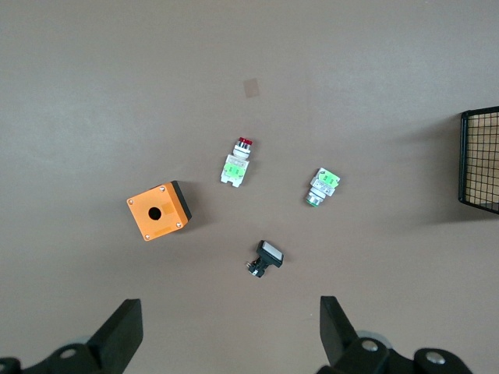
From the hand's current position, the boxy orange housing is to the left.
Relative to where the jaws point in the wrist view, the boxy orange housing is 0.2 cm up.
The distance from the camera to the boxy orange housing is 48.9 cm.
